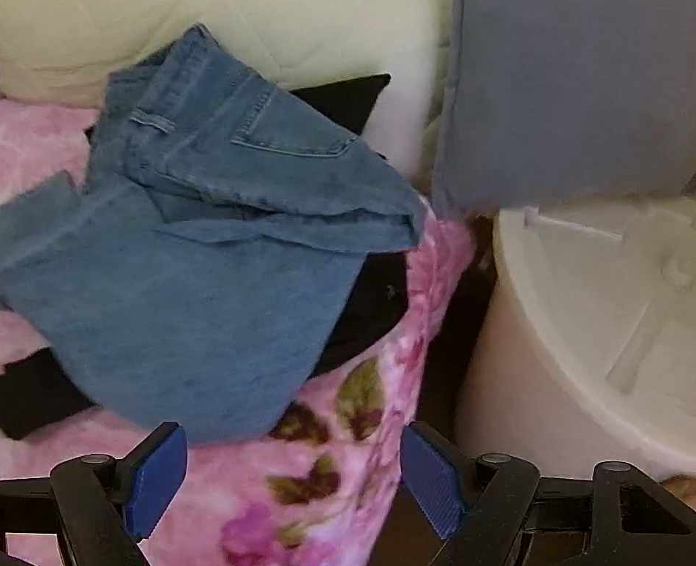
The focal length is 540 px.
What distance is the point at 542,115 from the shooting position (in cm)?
53.2

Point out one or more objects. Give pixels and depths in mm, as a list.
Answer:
- jeans (179, 307): 452 mm

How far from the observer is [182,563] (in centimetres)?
40.7

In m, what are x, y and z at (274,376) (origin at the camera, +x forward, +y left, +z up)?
(0.452, 0.062, -0.079)

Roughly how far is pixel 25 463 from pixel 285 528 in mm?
265

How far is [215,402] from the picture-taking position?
0.445m

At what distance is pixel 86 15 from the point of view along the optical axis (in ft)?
2.016

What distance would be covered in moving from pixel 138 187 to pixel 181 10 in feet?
0.869

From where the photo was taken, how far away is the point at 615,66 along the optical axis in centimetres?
49.7

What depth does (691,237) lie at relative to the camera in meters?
0.613

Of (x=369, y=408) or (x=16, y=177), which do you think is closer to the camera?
(x=369, y=408)

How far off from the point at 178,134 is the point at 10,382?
0.994 feet

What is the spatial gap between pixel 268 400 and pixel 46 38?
2.036 feet

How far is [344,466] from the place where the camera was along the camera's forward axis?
18.27 inches

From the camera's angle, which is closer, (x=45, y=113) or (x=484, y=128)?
(x=484, y=128)

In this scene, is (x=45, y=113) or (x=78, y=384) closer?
(x=78, y=384)

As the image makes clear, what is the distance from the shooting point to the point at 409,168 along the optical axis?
63.9 centimetres

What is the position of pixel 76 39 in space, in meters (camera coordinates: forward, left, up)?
(0.639, 0.371, 0.349)
